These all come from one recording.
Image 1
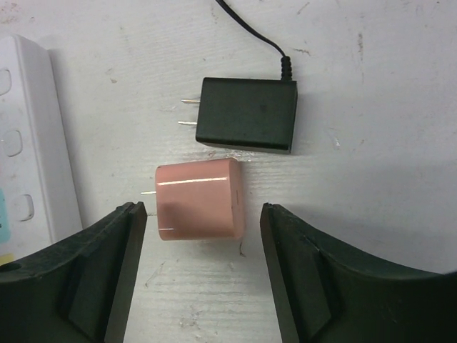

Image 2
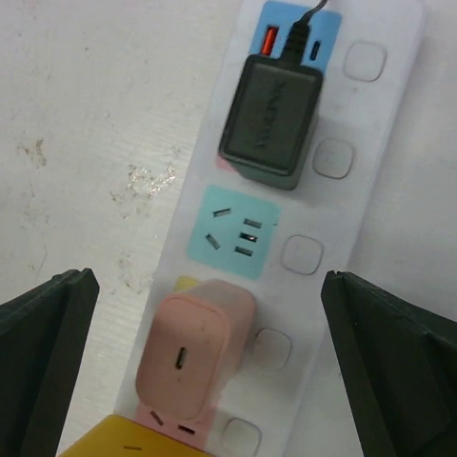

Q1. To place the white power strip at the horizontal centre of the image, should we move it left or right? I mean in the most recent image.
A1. Left

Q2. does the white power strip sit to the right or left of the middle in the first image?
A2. Left

